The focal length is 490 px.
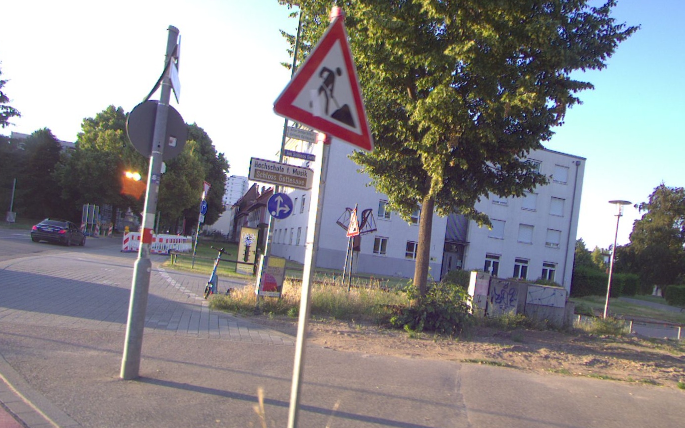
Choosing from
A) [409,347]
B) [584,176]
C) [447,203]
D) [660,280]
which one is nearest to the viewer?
[409,347]

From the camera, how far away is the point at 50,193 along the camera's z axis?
72169 millimetres

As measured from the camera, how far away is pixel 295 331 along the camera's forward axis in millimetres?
9199

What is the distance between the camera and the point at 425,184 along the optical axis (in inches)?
488

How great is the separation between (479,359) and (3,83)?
57401 mm

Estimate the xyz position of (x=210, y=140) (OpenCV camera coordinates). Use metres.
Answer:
(-20.34, -10.83, 78.49)

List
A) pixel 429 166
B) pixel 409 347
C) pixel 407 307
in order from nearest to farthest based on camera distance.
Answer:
pixel 409 347 < pixel 429 166 < pixel 407 307

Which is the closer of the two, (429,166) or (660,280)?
(429,166)

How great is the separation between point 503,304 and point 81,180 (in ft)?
194

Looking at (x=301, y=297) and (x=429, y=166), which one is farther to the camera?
(x=301, y=297)

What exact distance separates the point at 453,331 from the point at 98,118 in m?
75.0

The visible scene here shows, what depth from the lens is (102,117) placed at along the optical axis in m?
73.9

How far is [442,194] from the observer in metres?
11.4

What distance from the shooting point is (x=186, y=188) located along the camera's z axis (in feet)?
143

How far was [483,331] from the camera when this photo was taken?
1174 cm

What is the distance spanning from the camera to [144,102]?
16.7 ft

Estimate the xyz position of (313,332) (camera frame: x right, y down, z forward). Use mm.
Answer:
(-542, 2166, 9225)

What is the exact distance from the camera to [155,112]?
17.3 feet

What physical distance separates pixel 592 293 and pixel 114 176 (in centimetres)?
5703

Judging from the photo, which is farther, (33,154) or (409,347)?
(33,154)

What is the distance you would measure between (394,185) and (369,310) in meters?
2.87

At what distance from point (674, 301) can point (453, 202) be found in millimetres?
45721

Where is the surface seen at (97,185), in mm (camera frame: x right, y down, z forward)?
(-29809, -3206, 62287)
